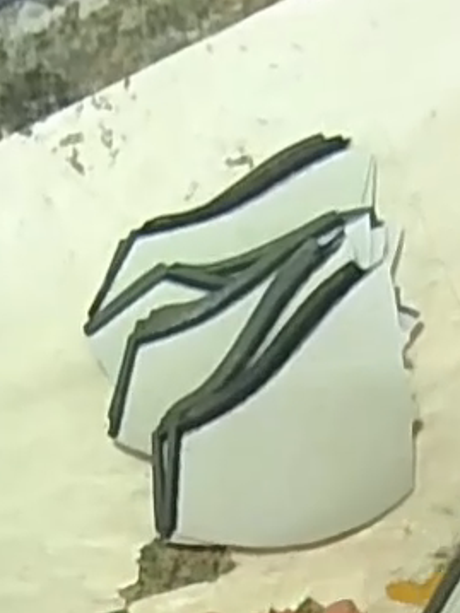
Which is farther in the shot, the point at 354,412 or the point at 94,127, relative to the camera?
the point at 94,127

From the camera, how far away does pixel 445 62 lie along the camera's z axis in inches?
12.85

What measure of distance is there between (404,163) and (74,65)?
0.379 ft

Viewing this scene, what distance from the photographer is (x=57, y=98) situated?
0.334m

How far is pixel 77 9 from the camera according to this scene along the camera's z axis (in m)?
0.341

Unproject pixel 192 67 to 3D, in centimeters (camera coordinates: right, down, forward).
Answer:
(-1.3, -7.8, 33.3)

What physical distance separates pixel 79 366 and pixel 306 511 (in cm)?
8.6

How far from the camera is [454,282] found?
0.306 meters

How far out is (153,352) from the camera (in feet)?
0.963

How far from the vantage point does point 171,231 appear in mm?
315

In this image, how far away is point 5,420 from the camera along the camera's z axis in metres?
0.306

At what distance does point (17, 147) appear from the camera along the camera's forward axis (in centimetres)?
33.1

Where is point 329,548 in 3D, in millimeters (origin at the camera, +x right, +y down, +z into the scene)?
(30, 74, 287)

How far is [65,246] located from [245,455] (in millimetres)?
94

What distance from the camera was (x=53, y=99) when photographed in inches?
13.14

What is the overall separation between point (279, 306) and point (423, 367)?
0.051 metres

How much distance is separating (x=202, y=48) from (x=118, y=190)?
5.6 centimetres

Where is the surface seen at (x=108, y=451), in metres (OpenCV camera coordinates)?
(-0.039, 0.046, 0.301)
